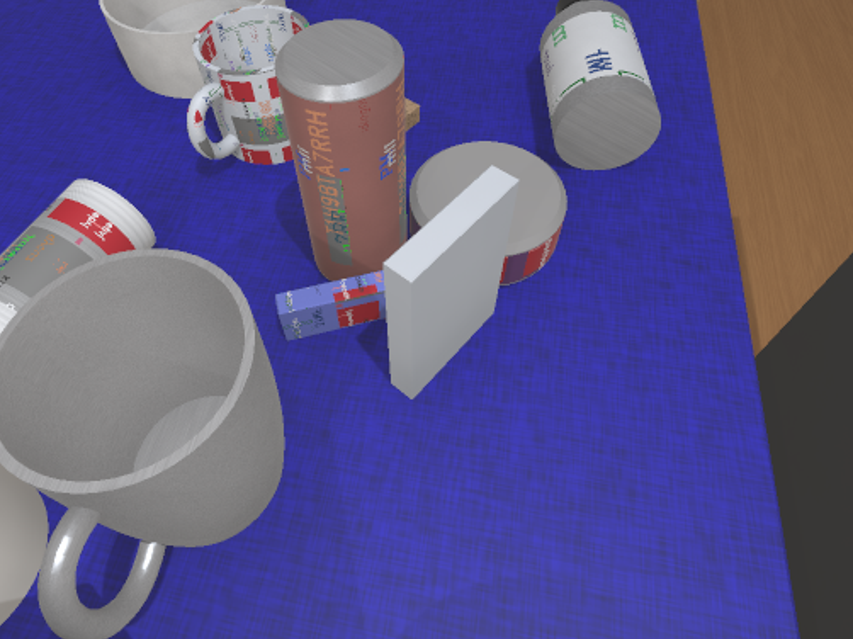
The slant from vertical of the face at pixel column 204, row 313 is 2 deg.
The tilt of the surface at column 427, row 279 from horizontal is 89 deg.
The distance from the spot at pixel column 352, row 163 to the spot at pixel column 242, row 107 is 13.7 cm.
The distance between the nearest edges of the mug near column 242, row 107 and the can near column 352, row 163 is 6.7 cm.
